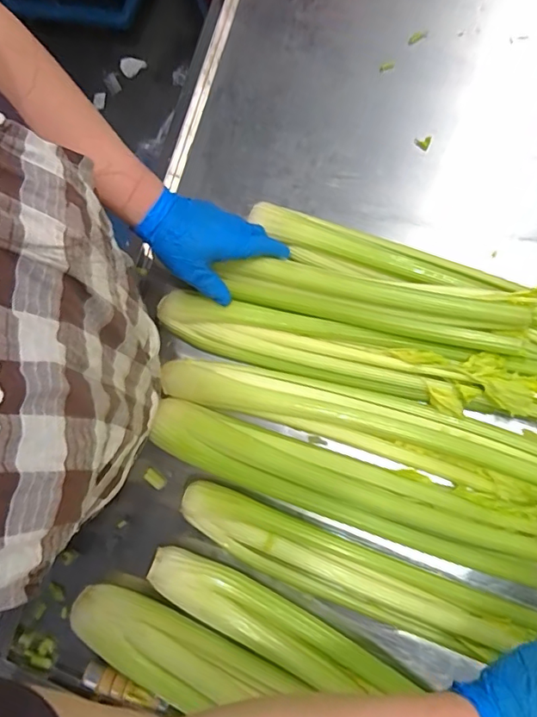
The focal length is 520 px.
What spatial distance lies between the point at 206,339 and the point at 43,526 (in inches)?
13.51

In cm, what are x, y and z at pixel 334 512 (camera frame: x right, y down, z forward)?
(6.5, 15.3, 52.6)

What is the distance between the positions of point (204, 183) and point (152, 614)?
51.2cm

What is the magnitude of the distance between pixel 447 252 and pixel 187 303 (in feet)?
1.010

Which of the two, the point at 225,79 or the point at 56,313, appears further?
the point at 225,79

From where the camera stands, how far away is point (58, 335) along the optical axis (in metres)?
0.293

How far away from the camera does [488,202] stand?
1.967 feet

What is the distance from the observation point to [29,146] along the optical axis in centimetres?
27.9

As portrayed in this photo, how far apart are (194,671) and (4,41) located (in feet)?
1.953

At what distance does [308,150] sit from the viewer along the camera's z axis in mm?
643

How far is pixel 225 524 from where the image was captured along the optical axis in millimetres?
544

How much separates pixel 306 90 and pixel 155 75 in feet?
4.272

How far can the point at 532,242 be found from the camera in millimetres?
578

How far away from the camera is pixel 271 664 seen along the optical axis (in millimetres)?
530

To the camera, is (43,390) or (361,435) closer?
(43,390)

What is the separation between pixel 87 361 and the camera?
0.320 metres

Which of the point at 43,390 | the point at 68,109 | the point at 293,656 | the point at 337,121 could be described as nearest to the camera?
the point at 43,390

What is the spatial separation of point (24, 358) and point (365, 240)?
40.7cm

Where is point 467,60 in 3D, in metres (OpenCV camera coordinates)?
(0.247, -0.370, 0.634)

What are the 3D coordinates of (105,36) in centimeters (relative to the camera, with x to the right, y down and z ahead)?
(-54.8, -107.8, 166.7)

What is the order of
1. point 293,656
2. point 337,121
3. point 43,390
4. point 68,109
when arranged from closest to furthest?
point 43,390, point 68,109, point 293,656, point 337,121

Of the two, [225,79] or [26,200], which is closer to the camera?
[26,200]

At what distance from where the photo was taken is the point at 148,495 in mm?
748
